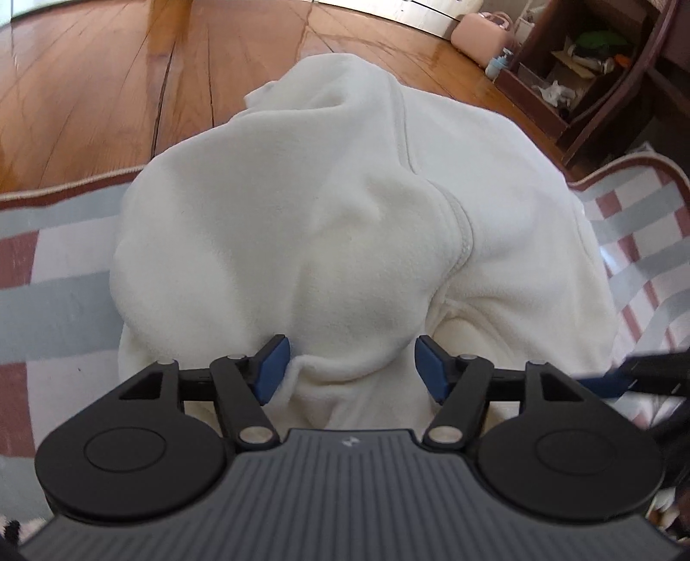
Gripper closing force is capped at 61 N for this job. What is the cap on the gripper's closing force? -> 61 N
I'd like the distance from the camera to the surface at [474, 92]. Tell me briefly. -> Approximately 78.1 cm.
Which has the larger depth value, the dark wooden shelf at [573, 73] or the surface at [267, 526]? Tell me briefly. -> The dark wooden shelf at [573, 73], I'd say.
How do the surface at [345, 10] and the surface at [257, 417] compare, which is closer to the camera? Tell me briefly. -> The closer one is the surface at [257, 417].
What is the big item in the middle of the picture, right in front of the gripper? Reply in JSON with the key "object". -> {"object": "crumpled white cloth"}
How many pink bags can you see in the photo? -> There is one pink bag.
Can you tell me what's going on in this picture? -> A black gripper with blue-tipped fingers is at a bunched-up white piece of fabric lying on a checkered mat over a shiny wooden floor, with a cluttered dark shelf and a pink bag in the background.
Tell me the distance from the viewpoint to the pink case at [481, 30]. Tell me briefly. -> 95.2 cm from the camera.
